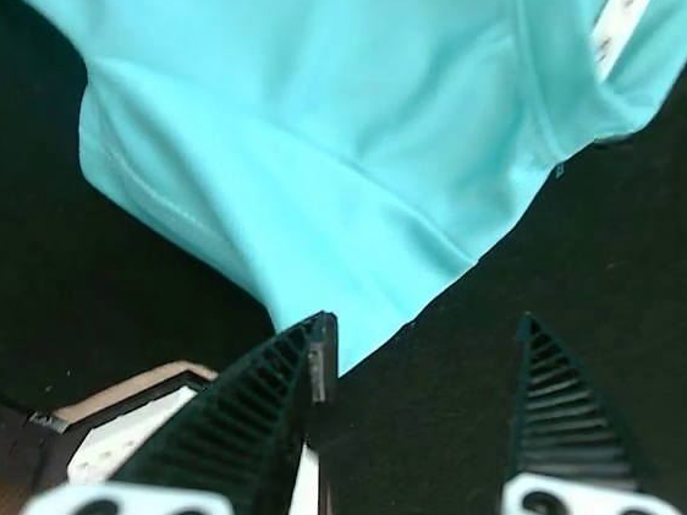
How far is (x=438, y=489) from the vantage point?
0.25 m

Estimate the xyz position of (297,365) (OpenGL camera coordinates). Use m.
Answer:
(-0.009, -0.021, -0.112)

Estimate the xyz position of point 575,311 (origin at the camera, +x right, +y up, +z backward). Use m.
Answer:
(0.093, -0.022, -0.223)

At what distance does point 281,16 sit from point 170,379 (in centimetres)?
14.8

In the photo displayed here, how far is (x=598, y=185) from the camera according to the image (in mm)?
207

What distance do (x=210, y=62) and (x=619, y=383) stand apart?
206mm

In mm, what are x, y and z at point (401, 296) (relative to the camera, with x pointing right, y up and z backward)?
(22, -15, -207)

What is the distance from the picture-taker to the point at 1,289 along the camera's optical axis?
21.9 centimetres

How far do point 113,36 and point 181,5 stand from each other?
0.082 ft

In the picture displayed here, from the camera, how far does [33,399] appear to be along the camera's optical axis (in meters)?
0.23

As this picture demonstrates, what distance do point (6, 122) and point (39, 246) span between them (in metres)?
0.05

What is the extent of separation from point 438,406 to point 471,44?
5.71 inches

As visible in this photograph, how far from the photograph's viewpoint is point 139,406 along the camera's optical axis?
0.23 m

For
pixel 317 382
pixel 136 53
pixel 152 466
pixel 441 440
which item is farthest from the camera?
pixel 441 440

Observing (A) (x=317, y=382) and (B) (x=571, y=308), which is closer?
(A) (x=317, y=382)

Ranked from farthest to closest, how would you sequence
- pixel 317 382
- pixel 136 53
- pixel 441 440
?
pixel 441 440, pixel 136 53, pixel 317 382

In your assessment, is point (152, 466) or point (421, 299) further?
point (421, 299)

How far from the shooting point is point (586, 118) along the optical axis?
196 millimetres

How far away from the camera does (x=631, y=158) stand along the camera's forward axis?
0.20 metres

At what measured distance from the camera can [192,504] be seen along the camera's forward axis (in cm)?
7.6

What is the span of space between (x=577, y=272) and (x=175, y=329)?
0.530ft

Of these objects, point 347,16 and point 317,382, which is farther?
point 347,16

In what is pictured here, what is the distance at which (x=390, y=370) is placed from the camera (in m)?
0.23
